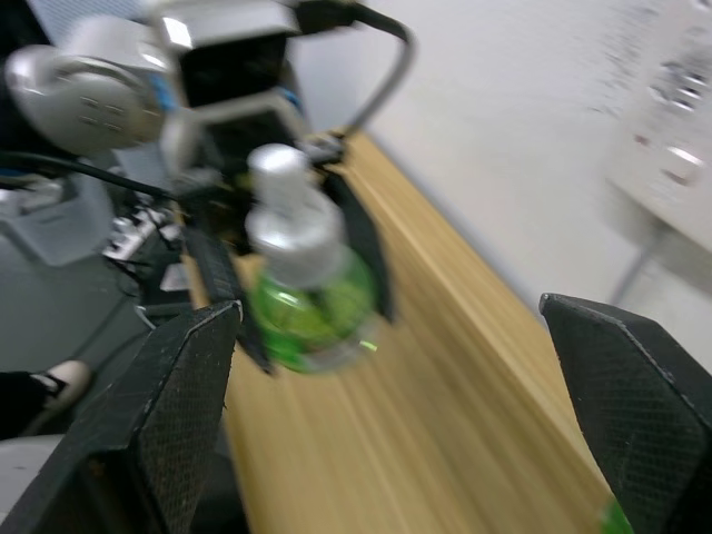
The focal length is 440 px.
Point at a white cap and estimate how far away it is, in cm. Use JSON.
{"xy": [295, 225], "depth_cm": 13.1}
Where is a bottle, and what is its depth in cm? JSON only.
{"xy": [313, 303], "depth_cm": 14.8}
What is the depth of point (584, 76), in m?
0.285
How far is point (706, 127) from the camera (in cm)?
22.2
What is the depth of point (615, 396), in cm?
7.4
